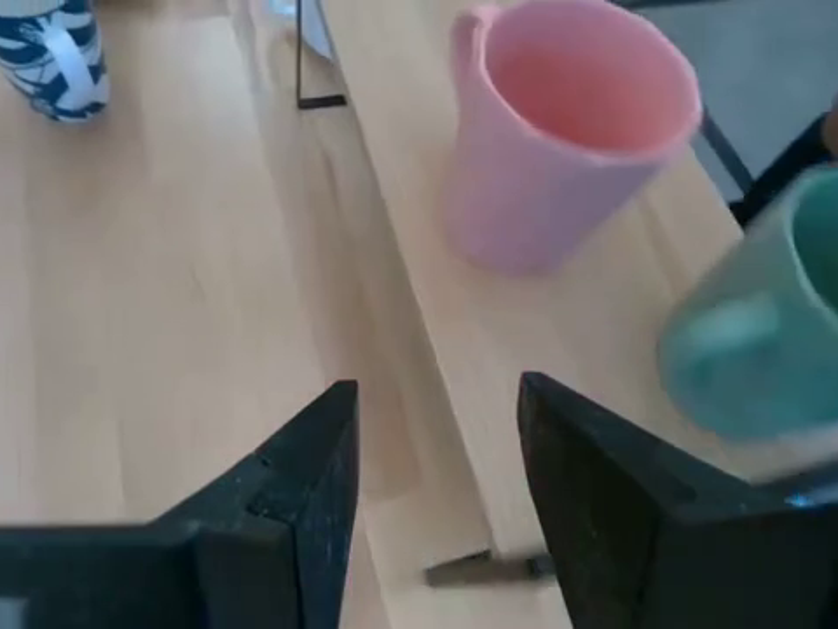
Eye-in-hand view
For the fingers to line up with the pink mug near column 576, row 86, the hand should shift 0.07 m right.
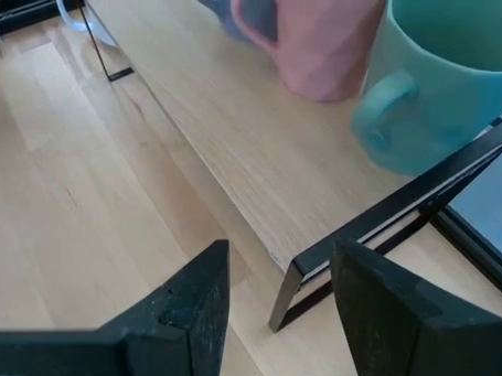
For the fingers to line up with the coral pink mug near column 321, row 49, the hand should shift 0.04 m right.
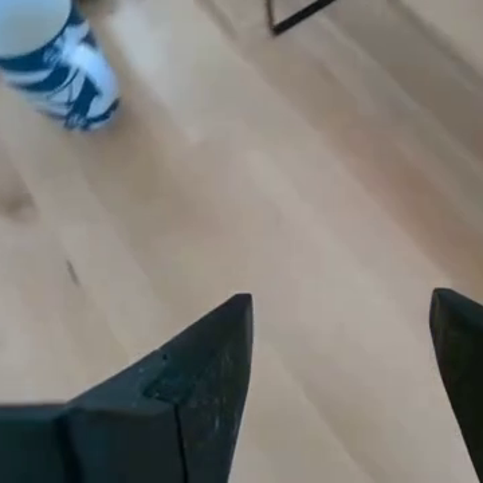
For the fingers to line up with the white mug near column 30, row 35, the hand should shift 0.20 m left.
